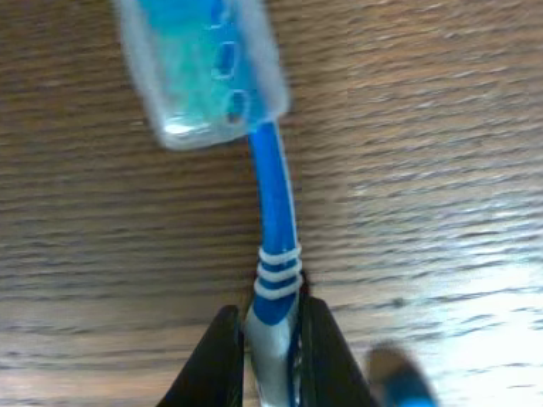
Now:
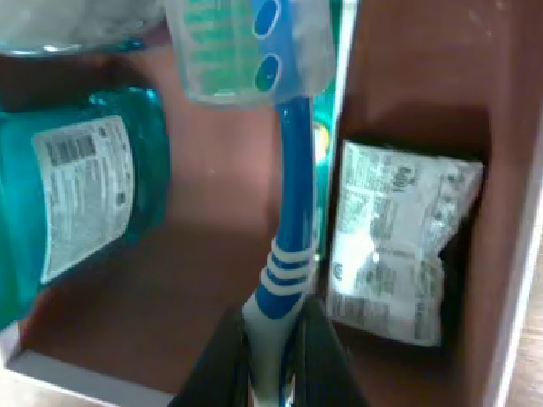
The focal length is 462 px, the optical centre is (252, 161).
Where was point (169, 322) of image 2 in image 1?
out of view
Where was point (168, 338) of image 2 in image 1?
out of view
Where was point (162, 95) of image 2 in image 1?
out of view
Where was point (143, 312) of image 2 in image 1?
out of view
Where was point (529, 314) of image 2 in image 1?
out of view
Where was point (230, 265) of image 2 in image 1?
out of view
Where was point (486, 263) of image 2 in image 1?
out of view
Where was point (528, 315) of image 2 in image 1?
out of view
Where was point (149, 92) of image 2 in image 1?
out of view
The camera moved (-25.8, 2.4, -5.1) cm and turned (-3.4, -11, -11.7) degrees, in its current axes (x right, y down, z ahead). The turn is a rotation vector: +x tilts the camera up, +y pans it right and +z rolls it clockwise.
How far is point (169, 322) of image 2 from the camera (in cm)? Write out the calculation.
Match in image 1: out of view, so can't triangulate
Estimated depth ~ 24.0 cm
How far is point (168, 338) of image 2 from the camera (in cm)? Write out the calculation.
Match in image 1: out of view, so can't triangulate
Estimated depth ~ 22.7 cm
